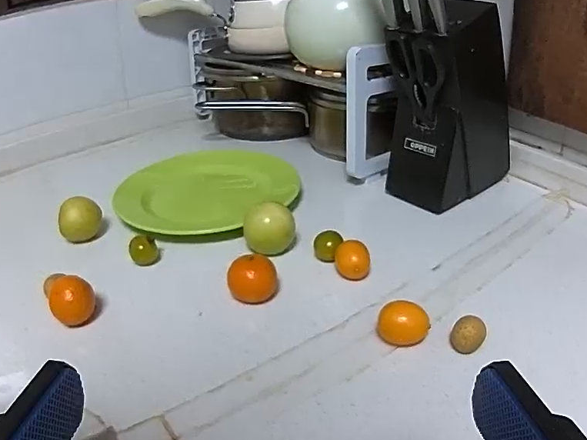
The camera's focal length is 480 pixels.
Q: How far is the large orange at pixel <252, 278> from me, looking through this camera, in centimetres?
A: 37
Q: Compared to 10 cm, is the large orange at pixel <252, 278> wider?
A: No.
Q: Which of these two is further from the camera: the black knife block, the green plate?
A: green plate
